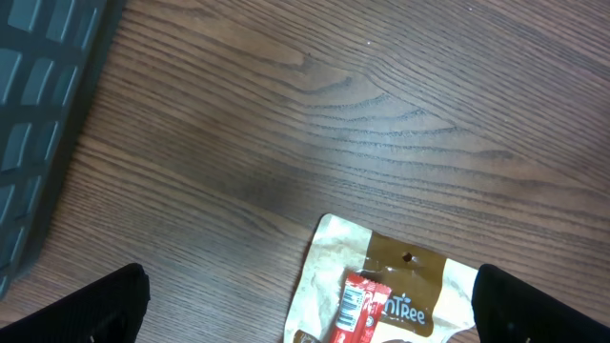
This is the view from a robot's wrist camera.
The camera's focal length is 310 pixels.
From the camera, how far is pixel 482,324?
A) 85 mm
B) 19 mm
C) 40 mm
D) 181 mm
A
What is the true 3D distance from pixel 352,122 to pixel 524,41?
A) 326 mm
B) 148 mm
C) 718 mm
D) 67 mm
B
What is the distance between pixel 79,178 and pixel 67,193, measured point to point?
16 mm
